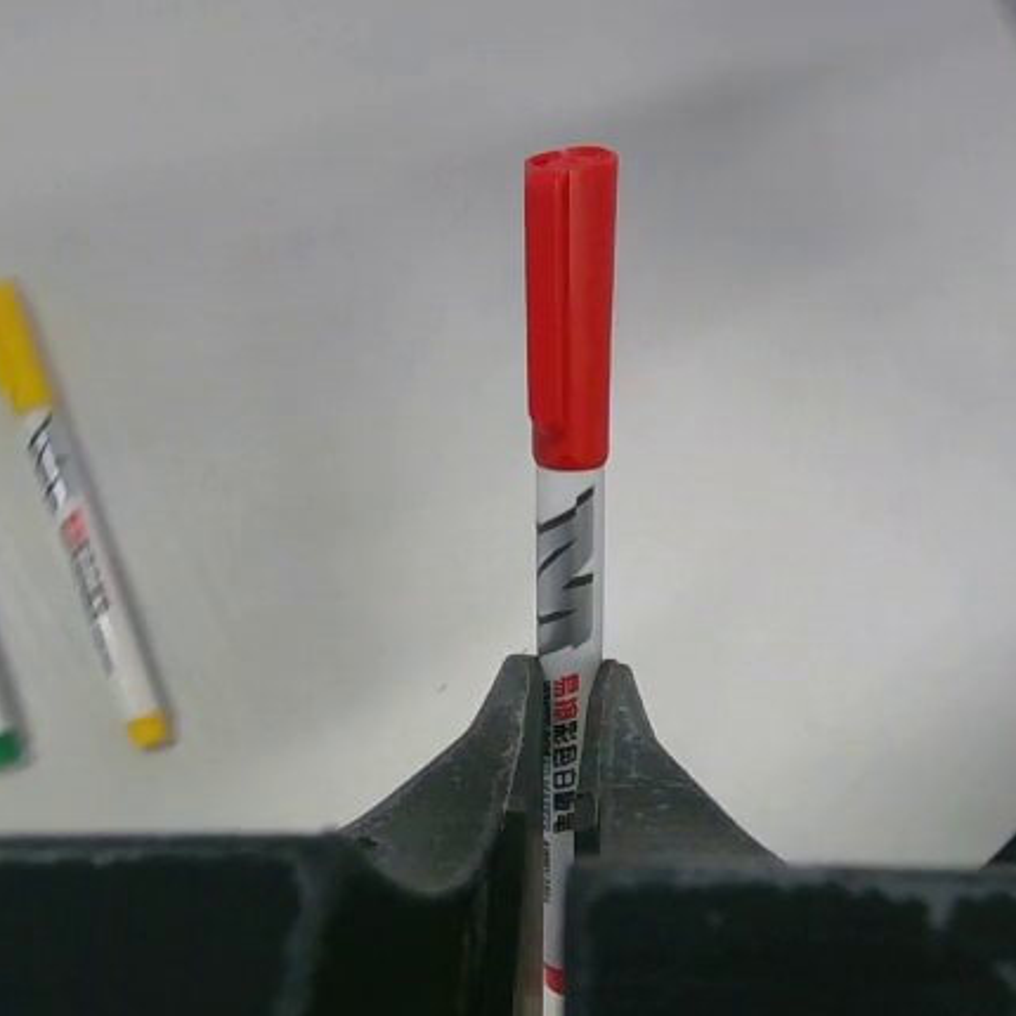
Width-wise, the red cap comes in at 0.4 inches.
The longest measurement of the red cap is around 1.6 inches.
